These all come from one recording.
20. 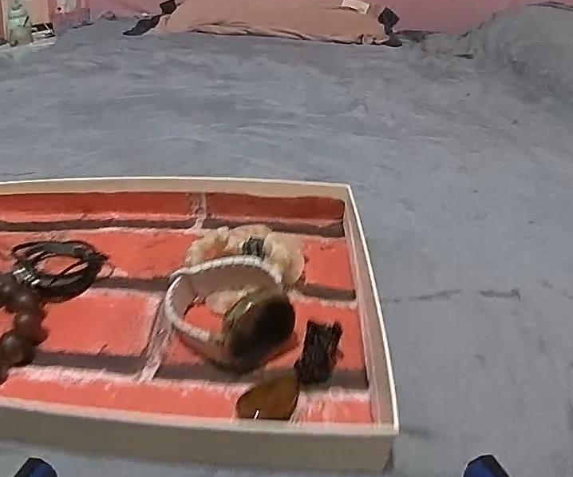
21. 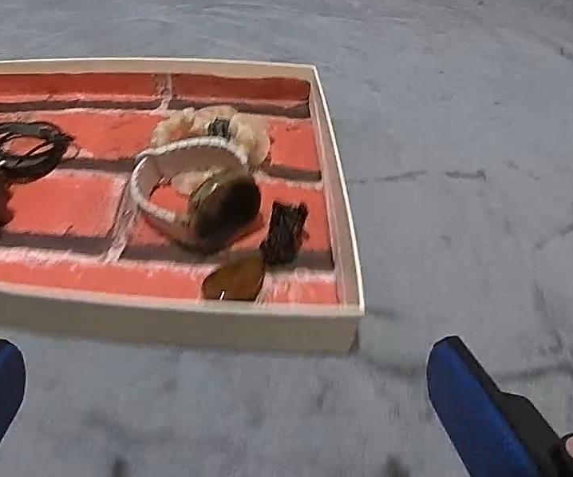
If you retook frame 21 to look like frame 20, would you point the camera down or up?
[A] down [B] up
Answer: [B] up
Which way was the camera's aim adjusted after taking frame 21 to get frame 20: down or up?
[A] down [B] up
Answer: [B] up
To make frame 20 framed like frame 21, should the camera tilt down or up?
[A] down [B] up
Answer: [A] down
